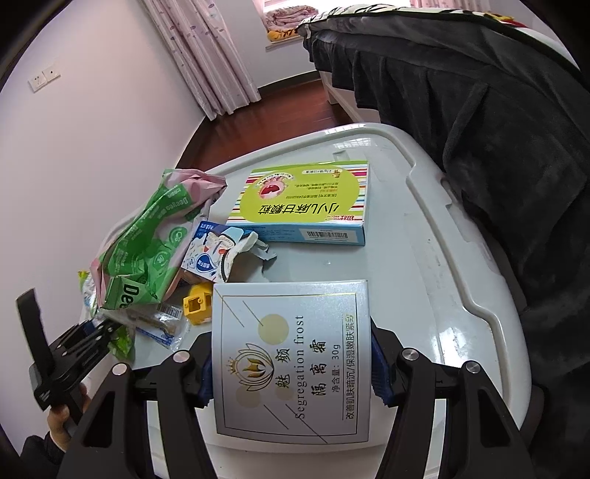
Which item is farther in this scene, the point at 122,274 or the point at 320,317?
the point at 122,274

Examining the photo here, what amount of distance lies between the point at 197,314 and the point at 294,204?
0.464 ft

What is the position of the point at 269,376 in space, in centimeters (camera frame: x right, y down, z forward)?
(-1.0, 4.8, 7.9)

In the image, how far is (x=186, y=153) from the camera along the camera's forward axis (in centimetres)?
127.0

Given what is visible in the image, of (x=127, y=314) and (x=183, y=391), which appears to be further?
(x=127, y=314)

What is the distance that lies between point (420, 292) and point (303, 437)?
0.489 ft

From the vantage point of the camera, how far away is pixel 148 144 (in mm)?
923

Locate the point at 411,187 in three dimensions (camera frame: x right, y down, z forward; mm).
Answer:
(130, -75, 217)

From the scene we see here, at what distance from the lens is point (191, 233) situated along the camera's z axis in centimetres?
22.2

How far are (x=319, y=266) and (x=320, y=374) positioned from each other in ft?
0.456

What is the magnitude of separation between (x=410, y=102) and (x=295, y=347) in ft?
1.118

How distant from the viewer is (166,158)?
43.29 inches

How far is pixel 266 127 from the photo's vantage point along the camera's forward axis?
1.266m

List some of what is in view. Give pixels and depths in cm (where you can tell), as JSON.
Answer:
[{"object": "striped green medicine box", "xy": [306, 202], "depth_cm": 21.1}, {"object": "dark blanket", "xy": [479, 129]}]

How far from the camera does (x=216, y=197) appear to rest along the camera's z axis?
24.0cm

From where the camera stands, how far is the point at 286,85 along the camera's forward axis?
1.524 m

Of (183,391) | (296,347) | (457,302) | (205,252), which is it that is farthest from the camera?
(205,252)

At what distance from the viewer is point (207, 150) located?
1.330 m
